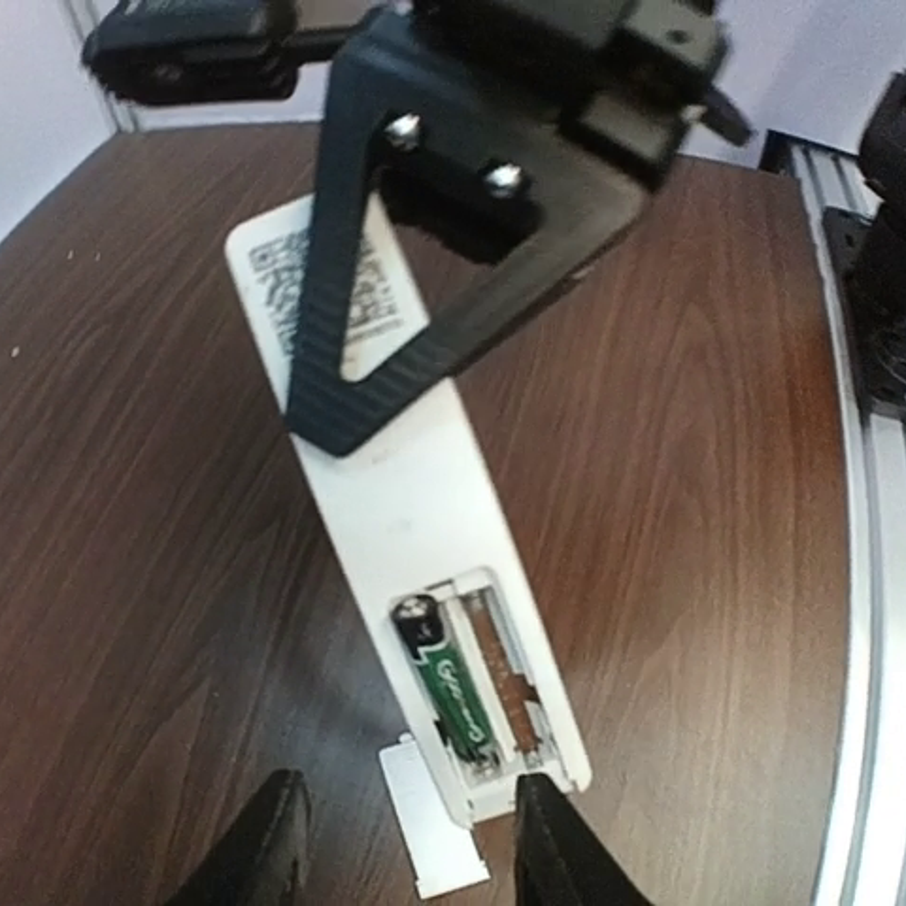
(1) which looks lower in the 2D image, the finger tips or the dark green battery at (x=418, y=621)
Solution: the finger tips
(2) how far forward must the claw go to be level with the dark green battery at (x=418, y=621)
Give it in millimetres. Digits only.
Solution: 38
